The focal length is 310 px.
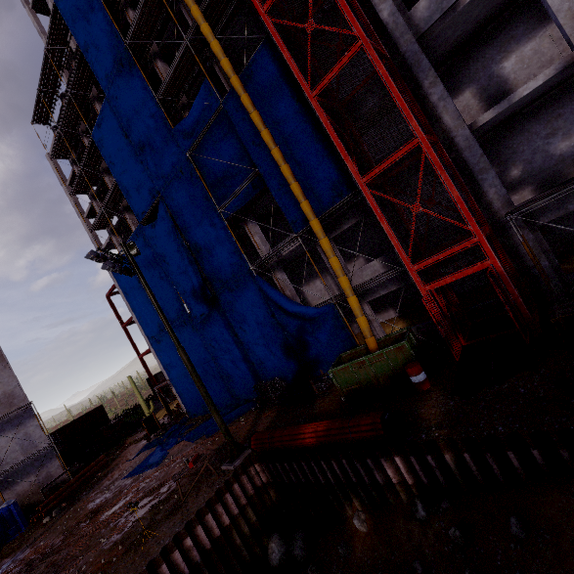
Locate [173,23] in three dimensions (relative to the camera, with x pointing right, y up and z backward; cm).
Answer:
(-703, 1623, -1936)

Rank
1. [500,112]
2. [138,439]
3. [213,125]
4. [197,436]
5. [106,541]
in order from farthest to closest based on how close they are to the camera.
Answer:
[138,439] → [197,436] → [213,125] → [106,541] → [500,112]

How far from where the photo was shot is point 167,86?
18.9 metres

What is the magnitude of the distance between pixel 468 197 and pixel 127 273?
1579 centimetres

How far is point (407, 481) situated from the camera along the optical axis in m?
9.38

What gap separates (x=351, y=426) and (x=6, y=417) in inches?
1213

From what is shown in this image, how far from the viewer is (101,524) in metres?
15.6

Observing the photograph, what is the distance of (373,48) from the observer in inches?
434

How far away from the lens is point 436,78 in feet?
41.1

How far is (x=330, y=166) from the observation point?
14.2 meters

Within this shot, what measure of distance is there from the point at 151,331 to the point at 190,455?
42.9ft

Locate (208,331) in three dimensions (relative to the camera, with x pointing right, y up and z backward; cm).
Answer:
(-584, -336, -2315)

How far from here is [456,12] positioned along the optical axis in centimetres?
1186

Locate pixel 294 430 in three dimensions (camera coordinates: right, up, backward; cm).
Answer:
(29, -557, -1208)

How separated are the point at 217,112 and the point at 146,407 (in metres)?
29.1

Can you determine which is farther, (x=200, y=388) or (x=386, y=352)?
(x=200, y=388)

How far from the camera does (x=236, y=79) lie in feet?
49.5

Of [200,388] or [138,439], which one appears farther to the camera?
[138,439]

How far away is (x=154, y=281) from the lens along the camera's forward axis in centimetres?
2542

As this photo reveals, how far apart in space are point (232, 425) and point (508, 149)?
21.3 meters

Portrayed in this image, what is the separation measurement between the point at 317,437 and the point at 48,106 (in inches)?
1461

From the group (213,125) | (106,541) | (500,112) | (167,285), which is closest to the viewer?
(500,112)

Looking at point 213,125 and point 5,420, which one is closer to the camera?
point 213,125
